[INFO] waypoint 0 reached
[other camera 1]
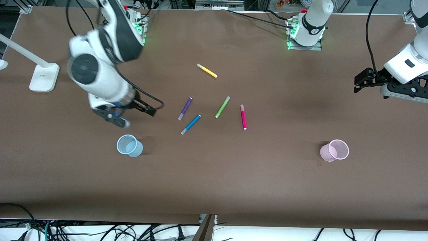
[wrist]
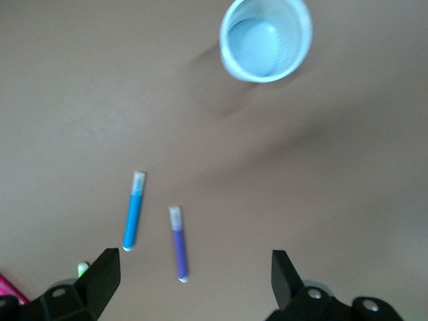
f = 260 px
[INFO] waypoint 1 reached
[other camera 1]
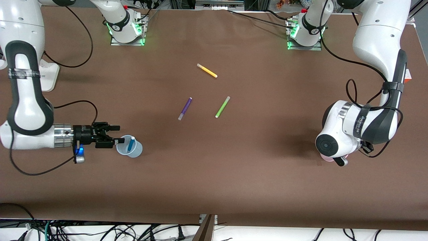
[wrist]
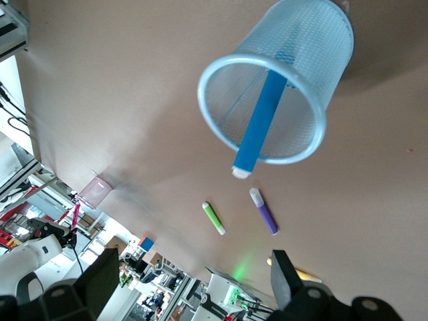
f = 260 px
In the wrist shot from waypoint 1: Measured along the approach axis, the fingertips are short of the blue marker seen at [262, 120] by 35 mm.
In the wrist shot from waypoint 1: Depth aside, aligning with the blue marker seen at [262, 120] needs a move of 45 mm to the right and 86 mm up.
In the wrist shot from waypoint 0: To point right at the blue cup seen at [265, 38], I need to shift 80 mm to the right and 203 mm up.
